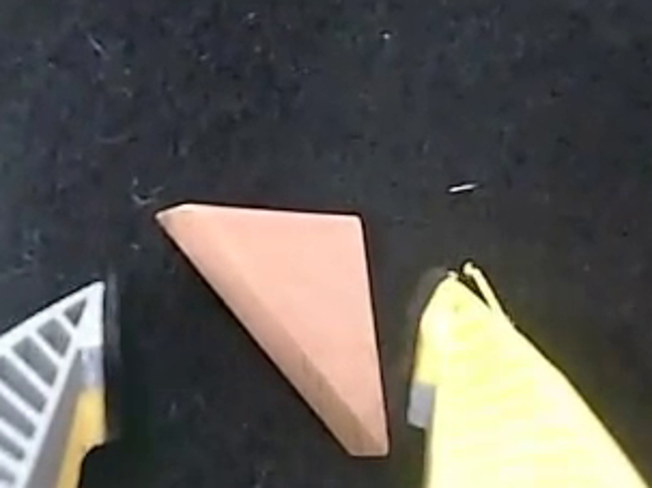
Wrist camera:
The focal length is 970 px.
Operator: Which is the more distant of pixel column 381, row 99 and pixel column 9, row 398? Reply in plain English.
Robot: Farther: pixel column 381, row 99
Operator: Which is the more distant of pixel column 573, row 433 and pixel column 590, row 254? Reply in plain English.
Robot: Farther: pixel column 590, row 254
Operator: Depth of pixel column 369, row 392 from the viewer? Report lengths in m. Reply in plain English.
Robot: Looks like 0.164 meters.
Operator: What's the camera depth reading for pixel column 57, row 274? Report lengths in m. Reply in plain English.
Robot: 0.158 meters.
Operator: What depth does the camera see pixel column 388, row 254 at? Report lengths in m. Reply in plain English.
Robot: About 0.166 meters.
